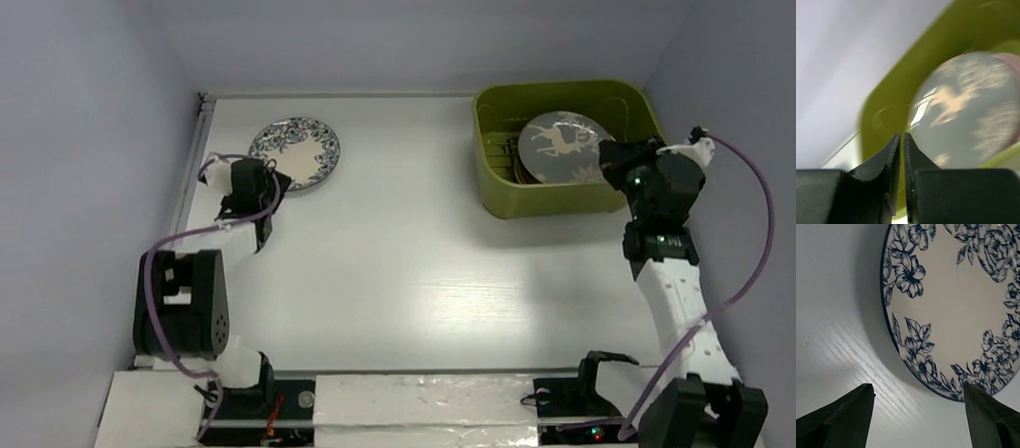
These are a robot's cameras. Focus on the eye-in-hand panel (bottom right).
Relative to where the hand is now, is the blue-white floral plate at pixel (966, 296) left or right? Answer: right
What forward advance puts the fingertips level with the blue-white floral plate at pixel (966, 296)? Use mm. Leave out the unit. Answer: 129
